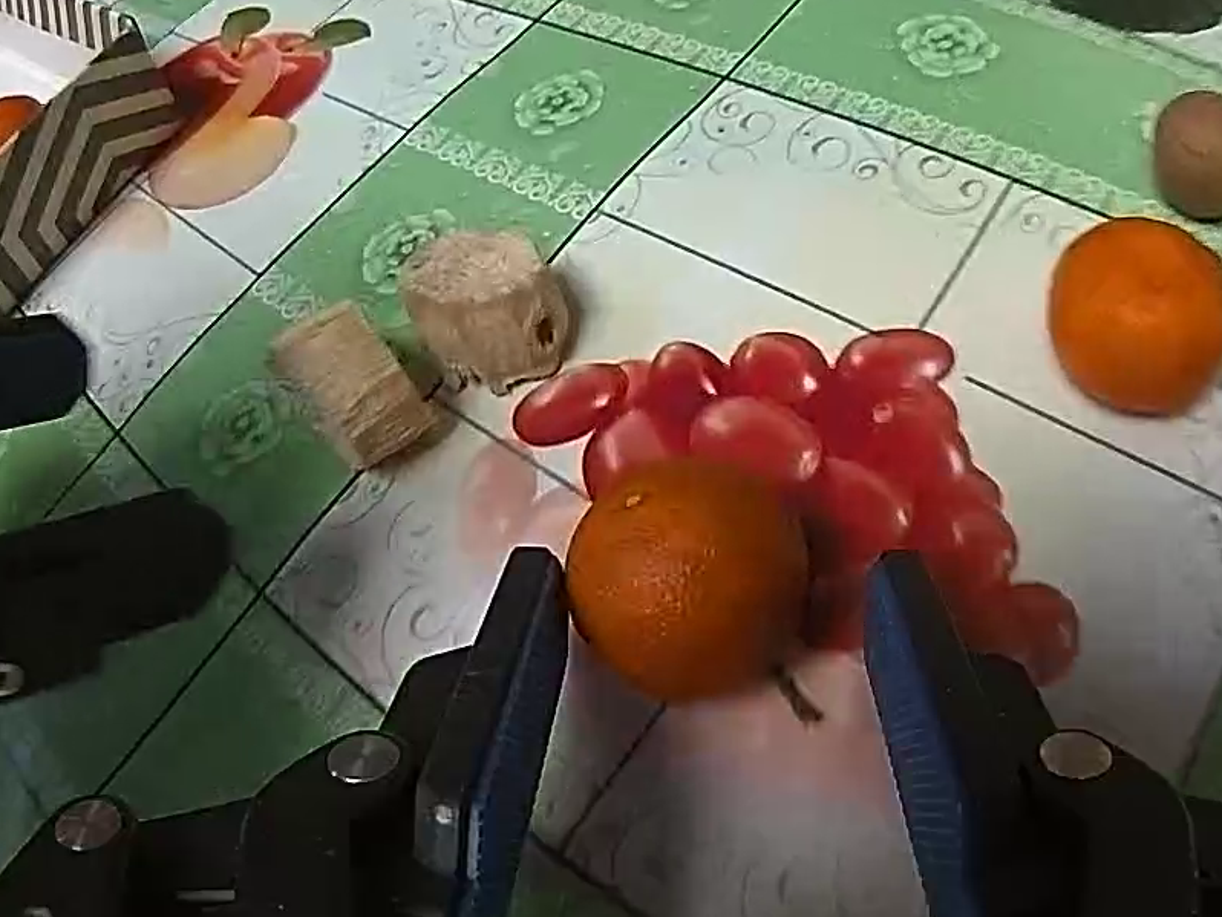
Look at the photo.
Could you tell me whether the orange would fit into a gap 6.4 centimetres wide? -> Yes.
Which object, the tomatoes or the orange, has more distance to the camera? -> The tomatoes.
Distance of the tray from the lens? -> 20 centimetres.
